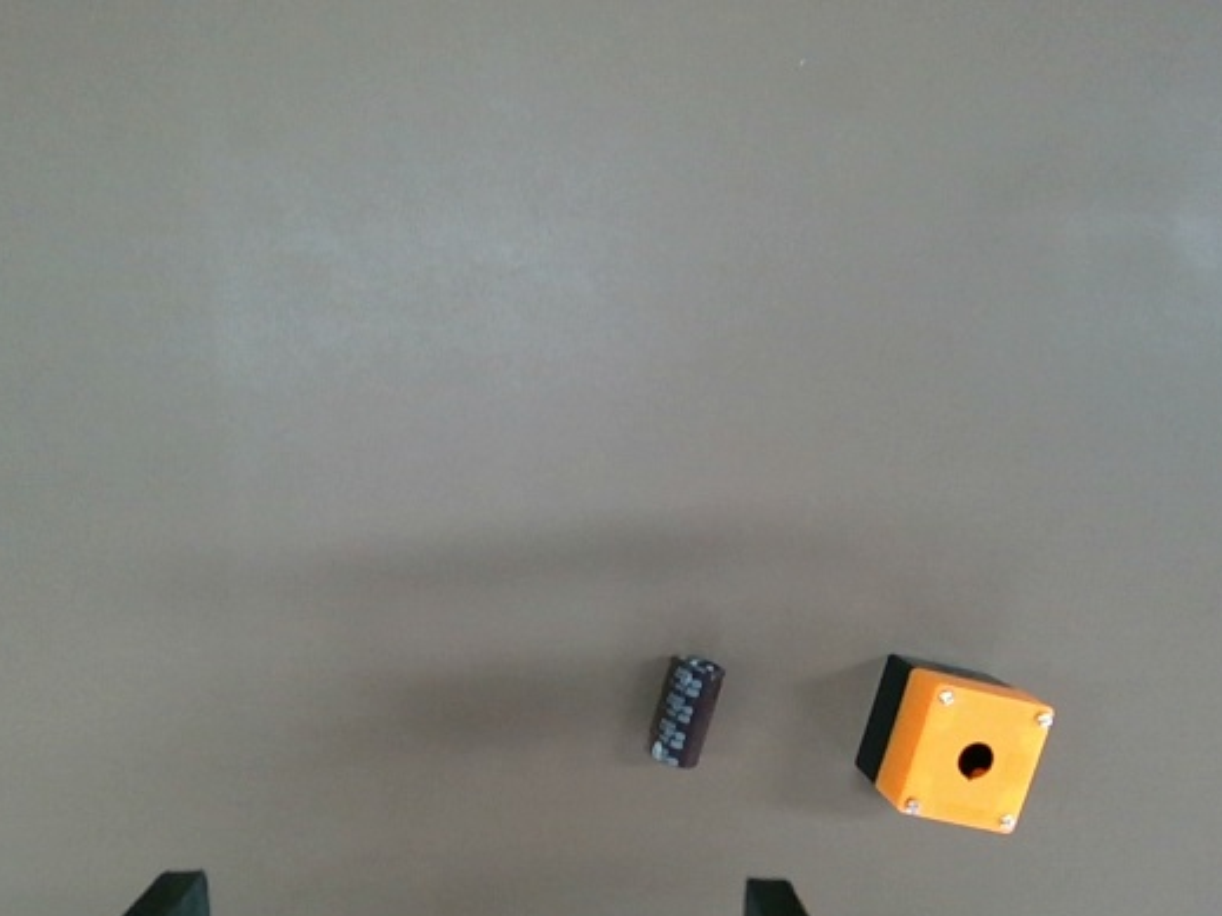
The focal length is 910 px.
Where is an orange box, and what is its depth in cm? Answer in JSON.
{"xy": [954, 747], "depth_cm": 51.2}
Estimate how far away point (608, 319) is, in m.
0.513
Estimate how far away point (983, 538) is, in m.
0.554
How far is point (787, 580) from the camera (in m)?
0.551
